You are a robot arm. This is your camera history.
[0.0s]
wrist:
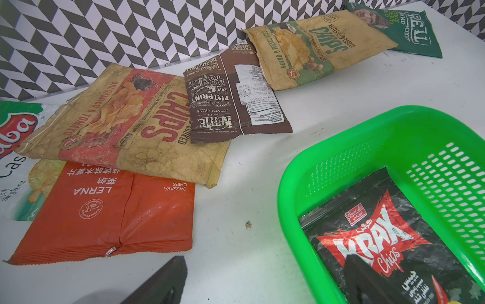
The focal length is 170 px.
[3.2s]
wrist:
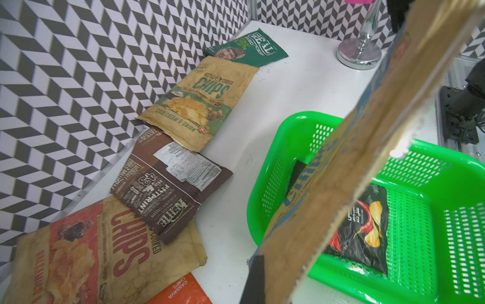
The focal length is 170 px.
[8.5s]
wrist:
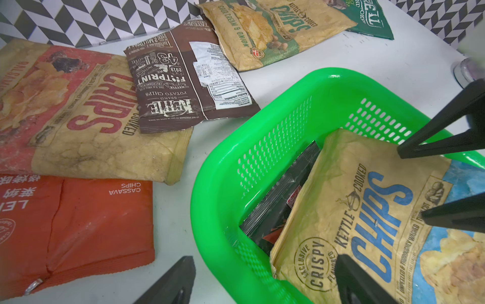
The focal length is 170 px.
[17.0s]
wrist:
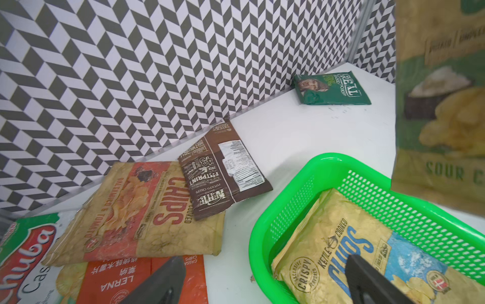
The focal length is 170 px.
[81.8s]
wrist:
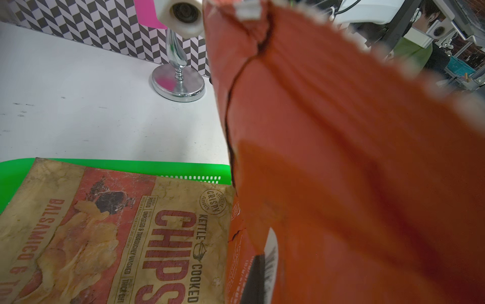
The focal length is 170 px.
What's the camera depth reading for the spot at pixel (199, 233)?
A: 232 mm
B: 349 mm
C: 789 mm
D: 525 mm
A
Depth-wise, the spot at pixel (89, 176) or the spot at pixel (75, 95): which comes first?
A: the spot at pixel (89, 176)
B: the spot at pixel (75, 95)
A
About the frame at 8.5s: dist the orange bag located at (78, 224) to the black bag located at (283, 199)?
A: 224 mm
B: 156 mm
A
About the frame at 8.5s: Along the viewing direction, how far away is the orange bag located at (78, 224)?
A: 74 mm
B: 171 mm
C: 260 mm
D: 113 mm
B
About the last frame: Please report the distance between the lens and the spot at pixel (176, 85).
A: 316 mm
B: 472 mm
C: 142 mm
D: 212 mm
B
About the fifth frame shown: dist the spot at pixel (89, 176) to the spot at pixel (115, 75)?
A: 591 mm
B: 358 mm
B
